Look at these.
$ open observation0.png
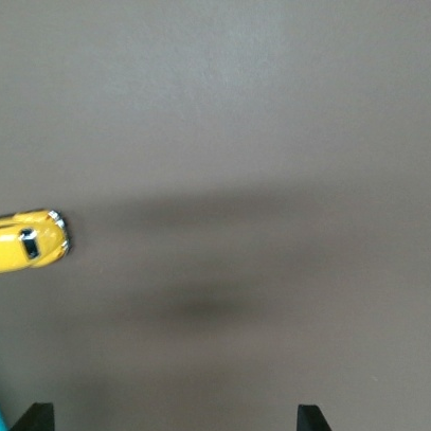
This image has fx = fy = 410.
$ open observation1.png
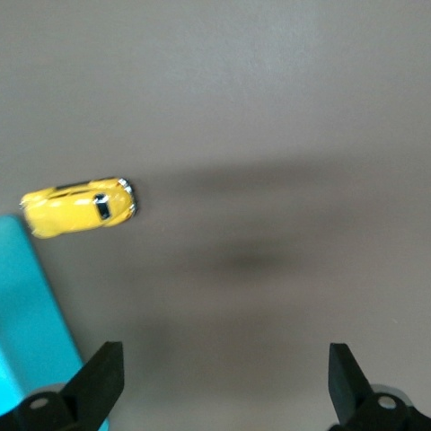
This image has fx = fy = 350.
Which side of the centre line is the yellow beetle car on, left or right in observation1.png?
left
